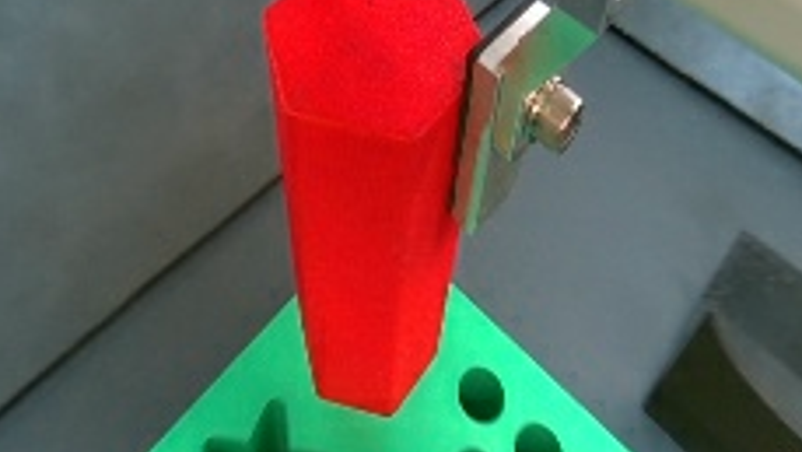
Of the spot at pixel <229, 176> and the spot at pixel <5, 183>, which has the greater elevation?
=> spot at pixel <5, 183>
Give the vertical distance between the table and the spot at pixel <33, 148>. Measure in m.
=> 0.068
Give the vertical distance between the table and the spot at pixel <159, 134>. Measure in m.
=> 0.048
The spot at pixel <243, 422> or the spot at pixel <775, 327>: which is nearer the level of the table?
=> spot at pixel <775, 327>
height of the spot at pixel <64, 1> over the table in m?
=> 0.102
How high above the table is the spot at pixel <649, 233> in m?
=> 0.000
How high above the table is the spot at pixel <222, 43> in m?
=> 0.063
